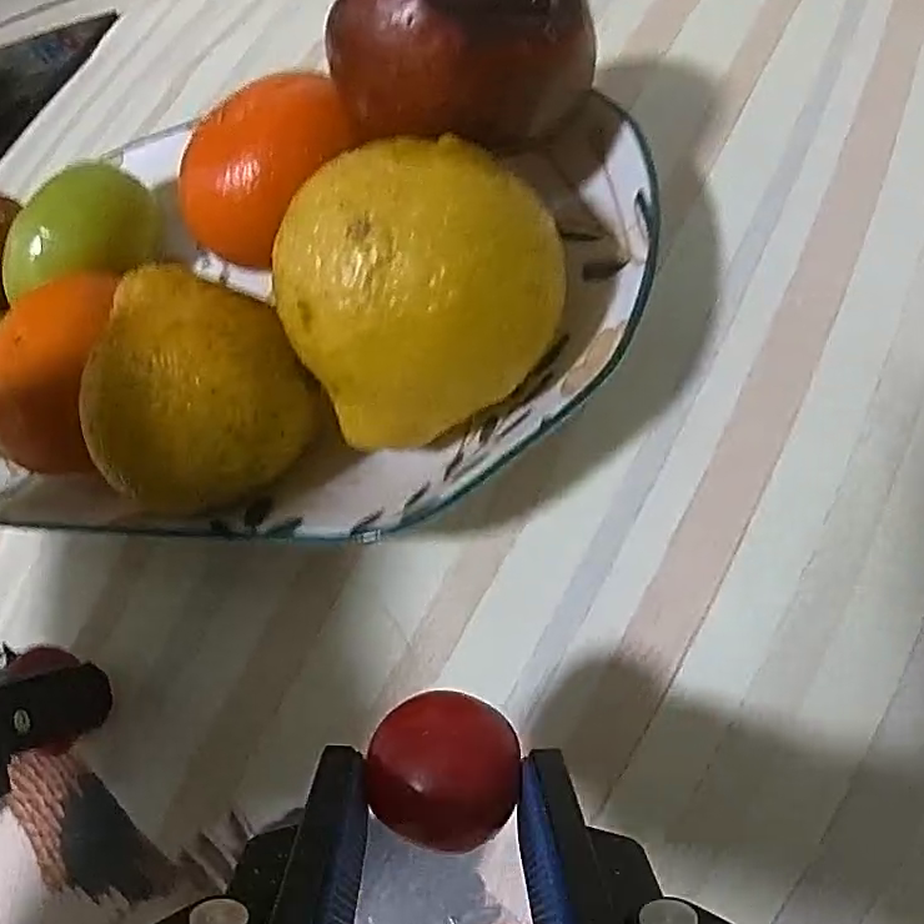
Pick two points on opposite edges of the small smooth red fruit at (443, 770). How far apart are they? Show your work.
Actual span ≈ 2.6 cm
Edge pixels: (408, 841), (479, 699)
Span in the image = √((479 − 408)² + (841 − 699)²) = 159 px
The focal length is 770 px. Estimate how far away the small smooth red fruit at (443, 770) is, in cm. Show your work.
Depth = focal length × actual span / span in the image = 770 × 2.6 / 159 = 12.6 cm
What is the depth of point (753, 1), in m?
0.20
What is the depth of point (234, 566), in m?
0.21
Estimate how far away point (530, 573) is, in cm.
17.7
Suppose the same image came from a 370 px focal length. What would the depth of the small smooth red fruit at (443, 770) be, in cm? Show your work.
Depth = focal length × actual span / span in the image = 370 × 2.6 / 159 = 6.1 cm
